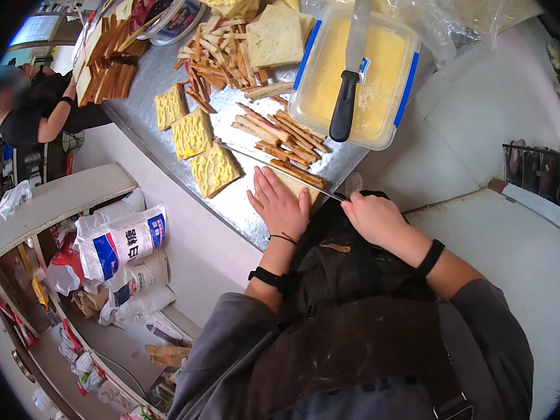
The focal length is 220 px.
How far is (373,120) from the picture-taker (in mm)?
297

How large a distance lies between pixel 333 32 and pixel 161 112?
44.3cm

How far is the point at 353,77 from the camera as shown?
27.2cm

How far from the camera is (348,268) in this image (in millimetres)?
338

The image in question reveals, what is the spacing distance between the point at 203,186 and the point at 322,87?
0.337 m

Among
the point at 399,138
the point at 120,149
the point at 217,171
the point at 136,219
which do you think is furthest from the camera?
the point at 120,149

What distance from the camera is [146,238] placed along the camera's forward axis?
4.611 ft

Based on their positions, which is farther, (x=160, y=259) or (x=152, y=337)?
(x=152, y=337)

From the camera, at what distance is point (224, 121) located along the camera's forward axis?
0.454 meters

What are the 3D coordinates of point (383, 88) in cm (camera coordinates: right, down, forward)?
(16.1, -19.5, 27.2)

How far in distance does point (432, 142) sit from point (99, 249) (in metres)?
2.111

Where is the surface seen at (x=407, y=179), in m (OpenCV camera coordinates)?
(0.737, -0.182, 1.082)

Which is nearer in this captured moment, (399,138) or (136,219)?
(399,138)

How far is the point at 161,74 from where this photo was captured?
0.448 m

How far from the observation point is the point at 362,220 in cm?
33.7

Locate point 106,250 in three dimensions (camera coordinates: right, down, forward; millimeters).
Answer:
(-1135, 248, 1047)

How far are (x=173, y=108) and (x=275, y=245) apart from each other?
414 millimetres

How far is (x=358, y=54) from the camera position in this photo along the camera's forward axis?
0.848 feet

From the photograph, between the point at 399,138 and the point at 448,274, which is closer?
the point at 448,274

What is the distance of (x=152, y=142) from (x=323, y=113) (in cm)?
47.6

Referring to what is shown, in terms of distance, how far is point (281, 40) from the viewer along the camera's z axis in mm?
303

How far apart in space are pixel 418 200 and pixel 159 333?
2.817m

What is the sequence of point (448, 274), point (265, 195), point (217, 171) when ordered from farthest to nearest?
1. point (217, 171)
2. point (265, 195)
3. point (448, 274)
